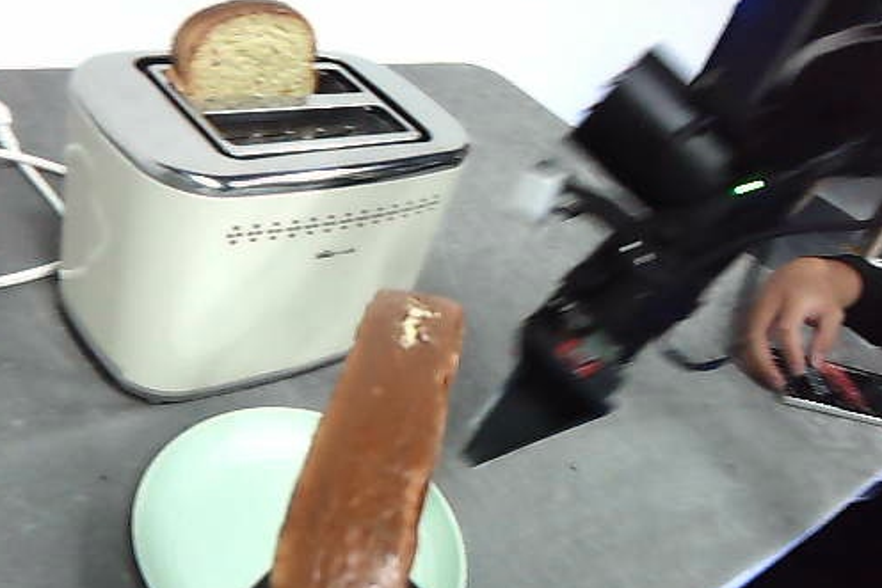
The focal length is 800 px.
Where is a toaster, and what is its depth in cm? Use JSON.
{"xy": [235, 233], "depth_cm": 45.0}
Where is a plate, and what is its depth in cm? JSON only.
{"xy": [216, 491], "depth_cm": 50.0}
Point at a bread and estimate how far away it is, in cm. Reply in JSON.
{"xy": [239, 48], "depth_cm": 49.4}
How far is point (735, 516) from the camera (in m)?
0.630
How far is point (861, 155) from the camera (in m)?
0.386
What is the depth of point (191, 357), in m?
0.514
